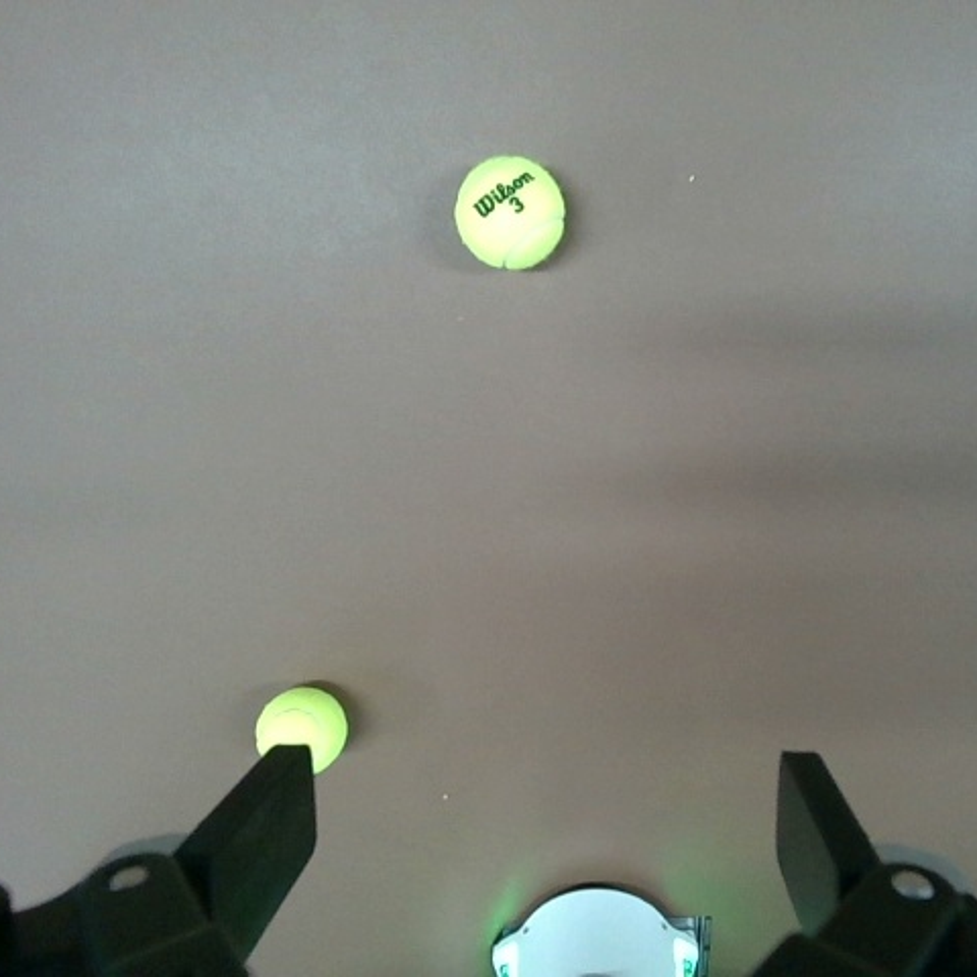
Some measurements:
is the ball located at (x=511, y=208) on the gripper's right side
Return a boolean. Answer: false
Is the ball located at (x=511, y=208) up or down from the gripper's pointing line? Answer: up
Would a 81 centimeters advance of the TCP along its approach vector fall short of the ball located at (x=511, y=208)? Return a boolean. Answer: false
